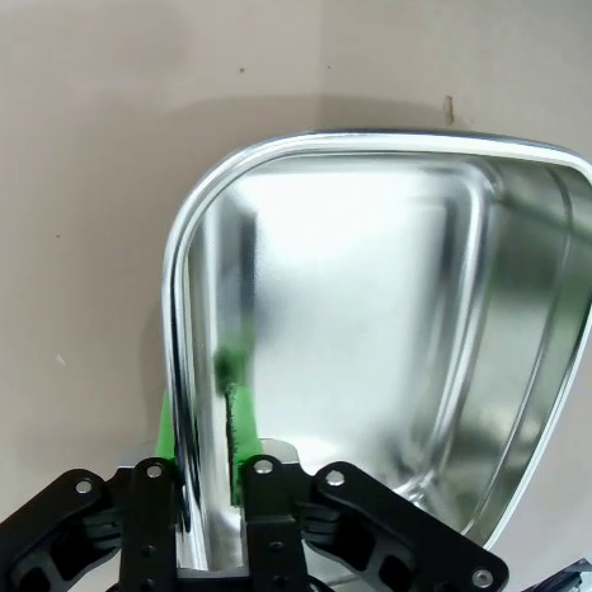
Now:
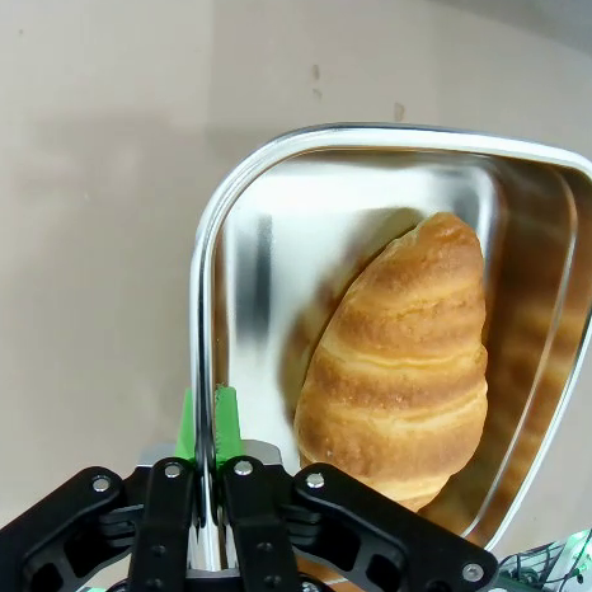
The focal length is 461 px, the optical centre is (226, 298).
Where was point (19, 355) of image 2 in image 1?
hidden
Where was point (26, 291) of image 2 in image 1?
[5, 479]
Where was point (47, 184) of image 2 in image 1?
out of view
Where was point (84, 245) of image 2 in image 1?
[82, 424]
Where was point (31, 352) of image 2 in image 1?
hidden
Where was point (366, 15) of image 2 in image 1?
[536, 10]
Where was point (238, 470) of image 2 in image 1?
on the gripper
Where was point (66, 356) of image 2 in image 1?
hidden
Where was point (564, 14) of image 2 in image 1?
out of view
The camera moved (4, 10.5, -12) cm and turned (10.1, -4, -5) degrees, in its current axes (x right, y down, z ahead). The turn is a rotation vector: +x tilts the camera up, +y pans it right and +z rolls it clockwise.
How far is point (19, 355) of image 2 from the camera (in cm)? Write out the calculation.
In image 1: hidden, so can't triangulate
Depth ~ 29.6 cm
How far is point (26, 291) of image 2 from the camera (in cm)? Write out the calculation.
In image 1: (5, 479)
Lens distortion: too large to triangulate
Depth ~ 28.4 cm
